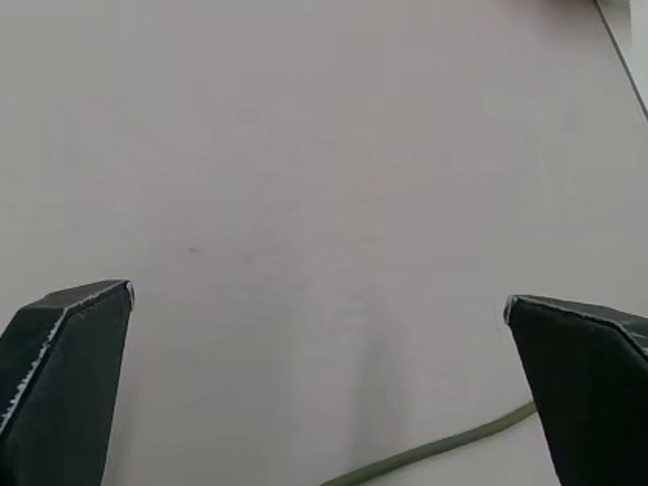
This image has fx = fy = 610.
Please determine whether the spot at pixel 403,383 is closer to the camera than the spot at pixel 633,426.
Nope

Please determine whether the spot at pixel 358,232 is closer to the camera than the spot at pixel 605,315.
Nope

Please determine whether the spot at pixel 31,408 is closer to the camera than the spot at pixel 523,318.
Yep

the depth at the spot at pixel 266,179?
19.6 centimetres

